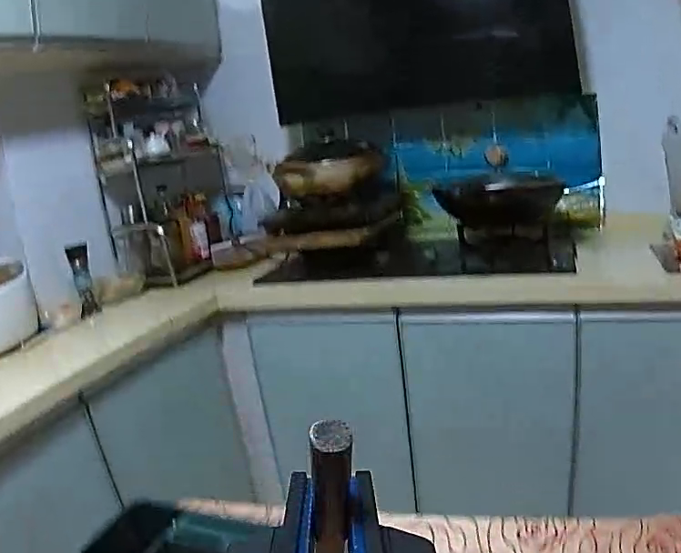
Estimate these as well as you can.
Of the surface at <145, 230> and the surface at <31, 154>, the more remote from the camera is the surface at <145, 230>.
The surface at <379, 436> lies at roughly 124 cm from the camera.
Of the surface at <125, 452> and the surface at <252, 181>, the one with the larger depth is the surface at <252, 181>.
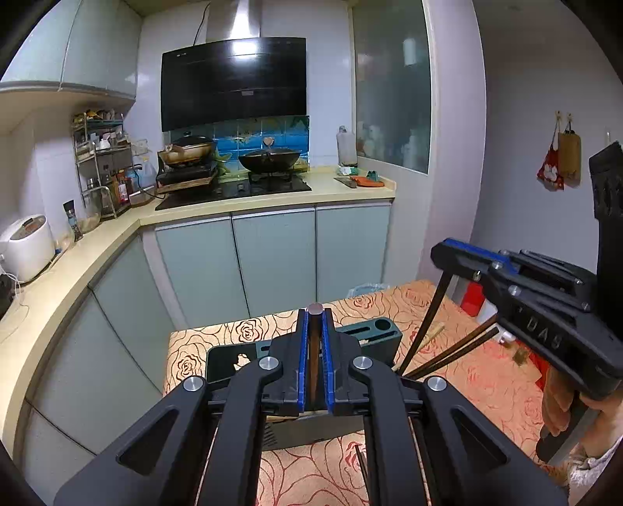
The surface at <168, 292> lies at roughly 106 cm from the camera.
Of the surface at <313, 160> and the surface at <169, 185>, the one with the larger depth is the surface at <313, 160>.
